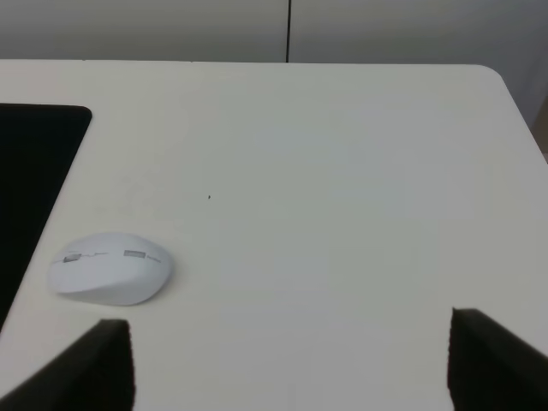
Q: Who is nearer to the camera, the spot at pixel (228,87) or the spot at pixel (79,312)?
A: That's the spot at pixel (79,312).
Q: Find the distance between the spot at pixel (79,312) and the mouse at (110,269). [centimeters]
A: ~5.4 centimeters
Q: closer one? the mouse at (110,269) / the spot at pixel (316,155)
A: The mouse at (110,269), it seems.
